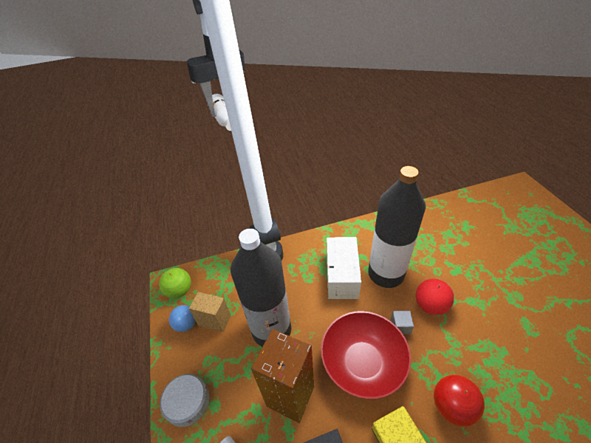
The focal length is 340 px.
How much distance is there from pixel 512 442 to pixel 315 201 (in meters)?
1.592

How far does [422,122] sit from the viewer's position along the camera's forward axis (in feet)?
8.517

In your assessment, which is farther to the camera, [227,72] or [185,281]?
[185,281]

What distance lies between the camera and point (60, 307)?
166.4cm

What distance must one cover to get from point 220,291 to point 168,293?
11.9 centimetres

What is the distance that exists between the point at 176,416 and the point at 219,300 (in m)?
0.219

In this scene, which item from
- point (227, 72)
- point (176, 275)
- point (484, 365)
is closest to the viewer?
point (227, 72)

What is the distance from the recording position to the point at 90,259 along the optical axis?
186.2 cm

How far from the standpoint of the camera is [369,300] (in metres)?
0.783

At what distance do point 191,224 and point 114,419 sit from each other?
1023mm

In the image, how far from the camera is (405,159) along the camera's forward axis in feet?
7.555

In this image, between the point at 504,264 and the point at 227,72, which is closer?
the point at 227,72

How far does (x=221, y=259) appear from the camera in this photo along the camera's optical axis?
89.0 cm

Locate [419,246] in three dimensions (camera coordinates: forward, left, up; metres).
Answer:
(0.881, -0.320, -0.064)

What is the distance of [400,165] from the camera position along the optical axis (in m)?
2.257

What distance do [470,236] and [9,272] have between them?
222.1cm

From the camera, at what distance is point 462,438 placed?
588mm

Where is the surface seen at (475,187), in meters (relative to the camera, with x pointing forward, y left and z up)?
(1.021, -0.538, 0.103)

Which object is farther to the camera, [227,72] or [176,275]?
[176,275]

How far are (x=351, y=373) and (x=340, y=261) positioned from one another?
0.232 m

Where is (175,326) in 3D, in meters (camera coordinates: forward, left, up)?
(0.723, 0.254, -0.223)

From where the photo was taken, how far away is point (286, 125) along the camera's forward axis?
2685mm

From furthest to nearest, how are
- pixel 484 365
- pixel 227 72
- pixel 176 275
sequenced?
1. pixel 176 275
2. pixel 484 365
3. pixel 227 72
